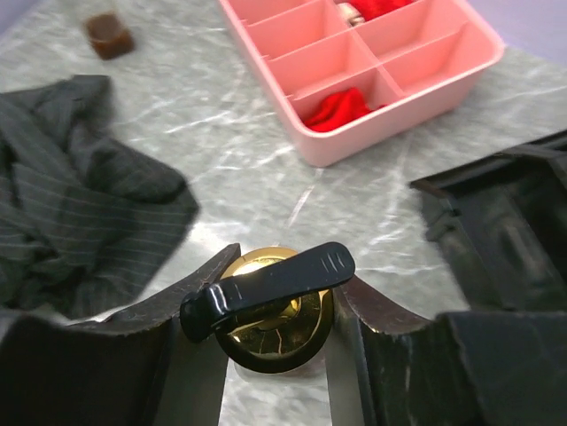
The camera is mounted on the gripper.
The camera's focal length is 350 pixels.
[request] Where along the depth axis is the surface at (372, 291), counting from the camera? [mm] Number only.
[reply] 95
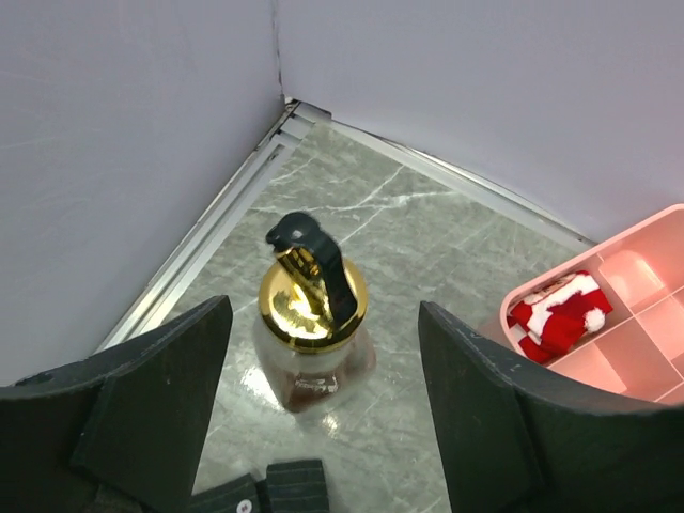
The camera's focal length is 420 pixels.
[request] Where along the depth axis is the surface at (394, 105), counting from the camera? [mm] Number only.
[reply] 452
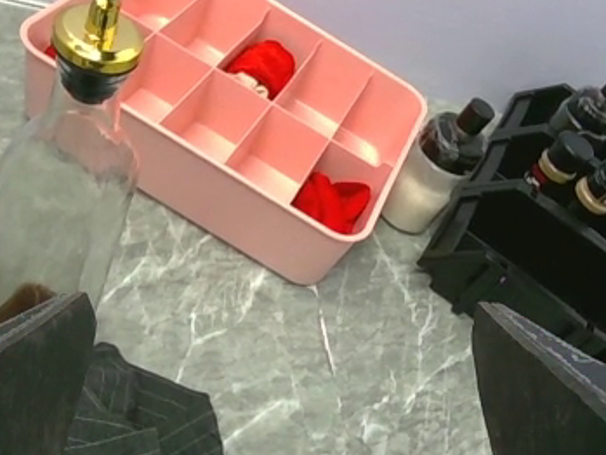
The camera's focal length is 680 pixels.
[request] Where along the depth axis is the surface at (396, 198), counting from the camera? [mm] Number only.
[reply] 641
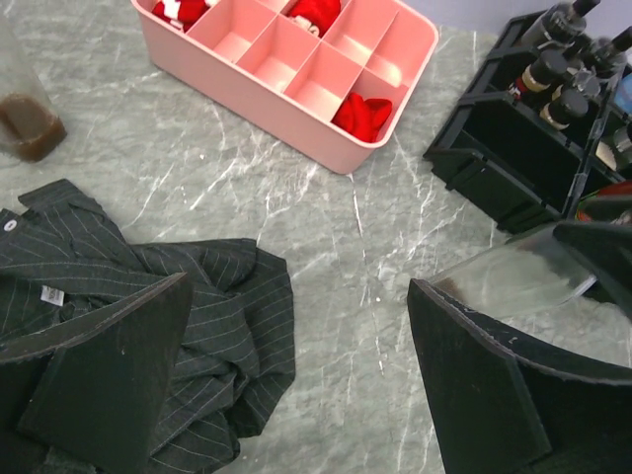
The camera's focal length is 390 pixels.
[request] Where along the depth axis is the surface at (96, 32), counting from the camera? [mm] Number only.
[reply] 455
